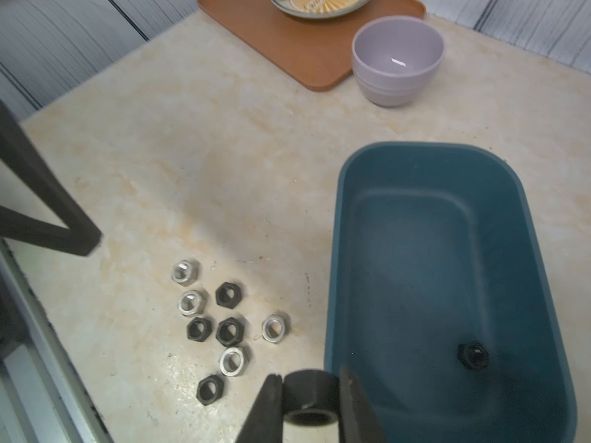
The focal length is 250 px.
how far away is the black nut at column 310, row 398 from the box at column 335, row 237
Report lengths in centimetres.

13.8

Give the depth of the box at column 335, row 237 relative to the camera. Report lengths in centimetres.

20.6

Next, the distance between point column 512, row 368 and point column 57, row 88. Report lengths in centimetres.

77.5

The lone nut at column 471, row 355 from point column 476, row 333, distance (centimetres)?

2.2

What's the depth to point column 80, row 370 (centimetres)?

25.8

